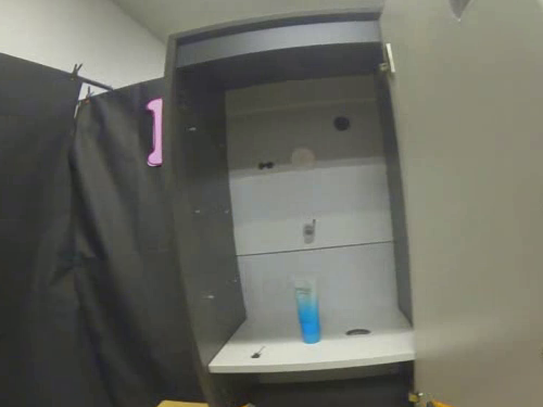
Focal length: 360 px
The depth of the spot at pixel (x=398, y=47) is forty-four centimetres.
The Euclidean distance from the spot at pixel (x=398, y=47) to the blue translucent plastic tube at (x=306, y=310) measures fifty centimetres.
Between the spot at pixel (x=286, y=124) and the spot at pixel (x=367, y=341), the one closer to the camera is the spot at pixel (x=367, y=341).
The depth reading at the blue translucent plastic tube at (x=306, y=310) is fifty-seven centimetres.
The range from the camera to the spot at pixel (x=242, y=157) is eighty-one centimetres.
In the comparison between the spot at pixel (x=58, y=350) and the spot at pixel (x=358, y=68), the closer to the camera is the spot at pixel (x=358, y=68).
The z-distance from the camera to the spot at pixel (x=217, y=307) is sixty-one centimetres.
